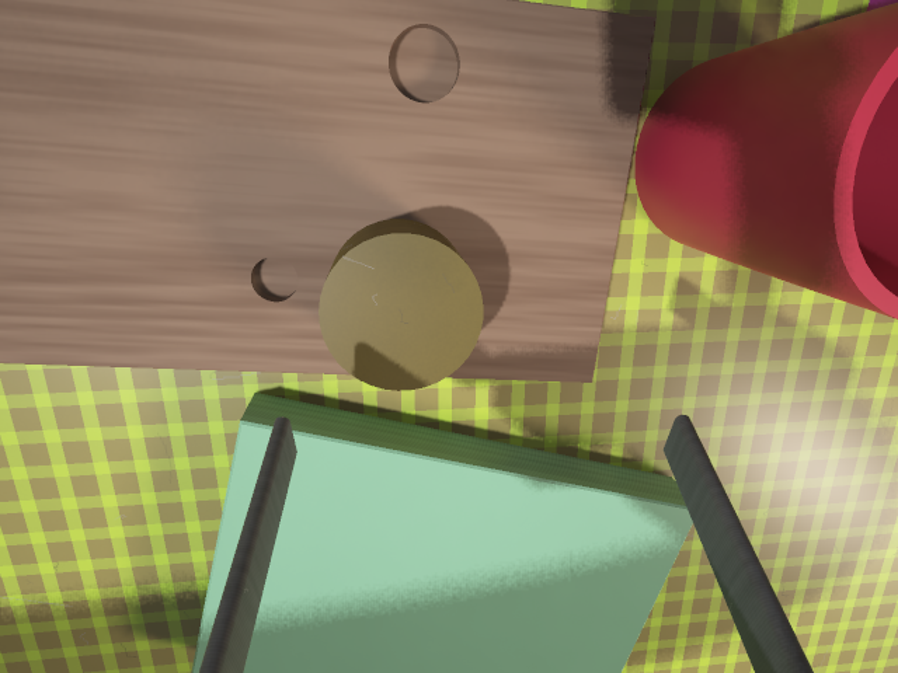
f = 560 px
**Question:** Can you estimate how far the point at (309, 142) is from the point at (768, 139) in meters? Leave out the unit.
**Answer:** 0.11

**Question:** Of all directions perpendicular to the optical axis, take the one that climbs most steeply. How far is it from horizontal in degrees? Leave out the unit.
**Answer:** 20

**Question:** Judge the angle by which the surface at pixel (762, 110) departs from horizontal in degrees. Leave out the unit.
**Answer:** 89

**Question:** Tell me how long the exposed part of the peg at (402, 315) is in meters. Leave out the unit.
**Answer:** 0.03

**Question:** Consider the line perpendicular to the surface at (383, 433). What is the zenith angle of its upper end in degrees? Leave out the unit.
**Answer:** 90

